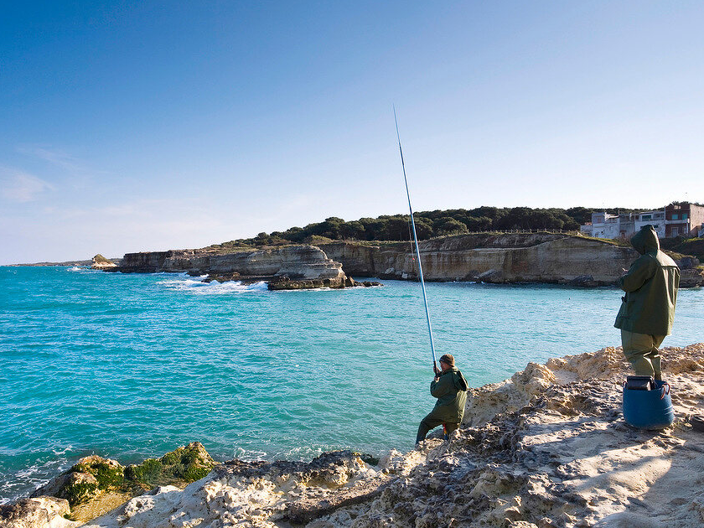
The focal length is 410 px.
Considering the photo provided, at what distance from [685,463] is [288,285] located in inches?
1582

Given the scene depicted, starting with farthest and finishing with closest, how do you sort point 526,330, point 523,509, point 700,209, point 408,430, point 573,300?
point 700,209 > point 573,300 > point 526,330 > point 408,430 > point 523,509

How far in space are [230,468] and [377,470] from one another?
191cm

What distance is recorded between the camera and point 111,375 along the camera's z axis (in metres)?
12.2

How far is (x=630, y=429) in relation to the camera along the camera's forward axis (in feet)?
13.5

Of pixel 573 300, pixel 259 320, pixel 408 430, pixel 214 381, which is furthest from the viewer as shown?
pixel 573 300

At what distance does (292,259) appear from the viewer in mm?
50511

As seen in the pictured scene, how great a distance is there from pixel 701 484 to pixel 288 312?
2418 cm

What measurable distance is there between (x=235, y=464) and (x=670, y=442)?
4.79 metres

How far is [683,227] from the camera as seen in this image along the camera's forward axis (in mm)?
58178

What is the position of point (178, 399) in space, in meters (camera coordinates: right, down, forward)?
(-4.42, 3.45, 10.04)

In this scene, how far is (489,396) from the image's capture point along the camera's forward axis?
7.57m

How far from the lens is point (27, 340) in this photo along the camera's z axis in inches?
707

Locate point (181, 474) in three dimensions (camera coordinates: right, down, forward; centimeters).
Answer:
(-268, 331, 616)

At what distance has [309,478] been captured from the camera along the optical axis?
5006mm

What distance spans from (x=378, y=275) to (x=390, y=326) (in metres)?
42.1

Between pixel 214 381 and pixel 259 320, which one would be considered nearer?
pixel 214 381

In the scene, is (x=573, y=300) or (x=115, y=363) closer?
(x=115, y=363)

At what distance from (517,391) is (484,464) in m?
3.93

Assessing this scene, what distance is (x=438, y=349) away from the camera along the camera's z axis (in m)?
14.2

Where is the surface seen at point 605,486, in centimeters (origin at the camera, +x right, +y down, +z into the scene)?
(193, 171, 311)

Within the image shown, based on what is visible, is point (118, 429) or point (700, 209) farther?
point (700, 209)

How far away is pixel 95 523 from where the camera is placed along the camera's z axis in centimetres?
442
